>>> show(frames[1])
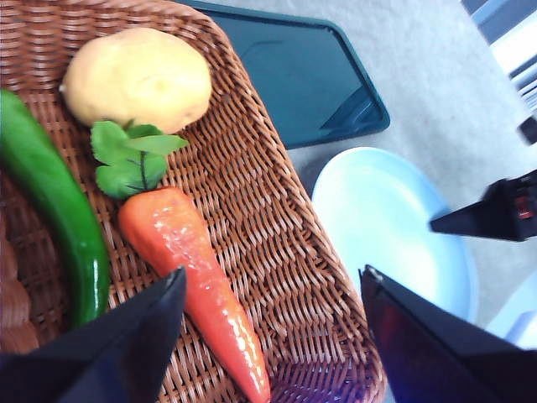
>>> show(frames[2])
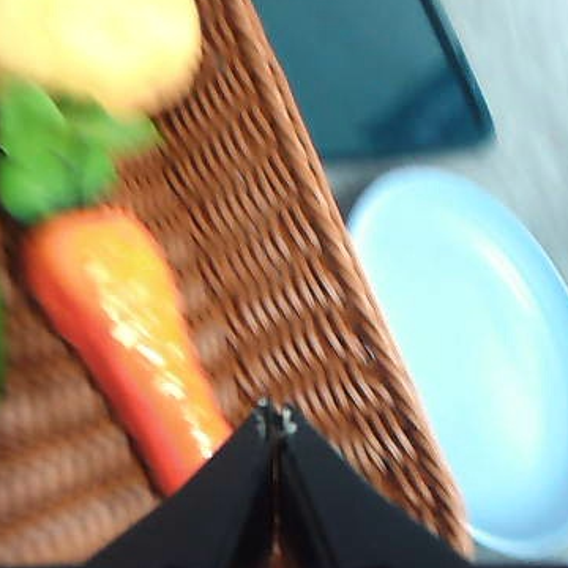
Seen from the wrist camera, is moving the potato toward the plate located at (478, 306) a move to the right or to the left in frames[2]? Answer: right
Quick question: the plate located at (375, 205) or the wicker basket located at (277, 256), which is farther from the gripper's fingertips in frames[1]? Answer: the plate
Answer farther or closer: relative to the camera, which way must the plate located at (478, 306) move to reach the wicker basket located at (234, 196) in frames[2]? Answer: closer
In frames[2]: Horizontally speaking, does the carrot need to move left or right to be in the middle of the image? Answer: right
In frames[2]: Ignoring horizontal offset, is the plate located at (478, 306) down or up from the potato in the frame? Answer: down
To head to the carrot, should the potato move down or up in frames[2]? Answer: down
